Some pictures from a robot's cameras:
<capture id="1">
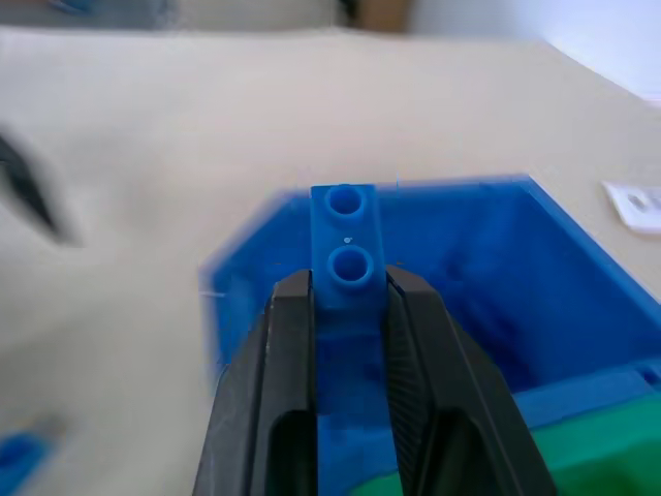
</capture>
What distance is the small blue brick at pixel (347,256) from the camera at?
89 mm
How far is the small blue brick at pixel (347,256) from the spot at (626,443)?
109 mm
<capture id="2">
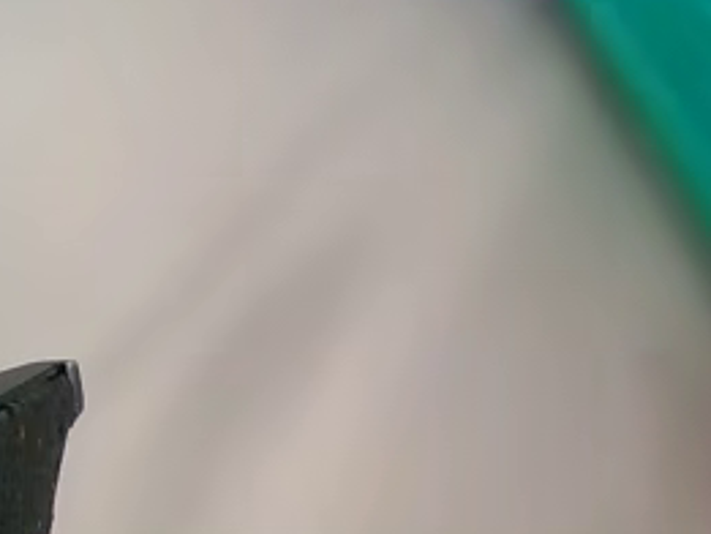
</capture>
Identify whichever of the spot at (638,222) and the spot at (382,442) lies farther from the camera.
the spot at (638,222)
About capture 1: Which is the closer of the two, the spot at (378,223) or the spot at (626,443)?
the spot at (378,223)
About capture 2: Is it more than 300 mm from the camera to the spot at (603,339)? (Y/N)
N
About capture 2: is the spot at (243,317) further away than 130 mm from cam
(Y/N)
Y
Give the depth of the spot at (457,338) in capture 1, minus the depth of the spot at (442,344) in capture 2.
-138 mm
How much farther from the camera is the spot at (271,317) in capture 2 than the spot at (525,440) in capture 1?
151 mm
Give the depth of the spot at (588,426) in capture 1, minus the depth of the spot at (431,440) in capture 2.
-67 mm
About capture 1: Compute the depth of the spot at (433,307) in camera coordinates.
75 mm
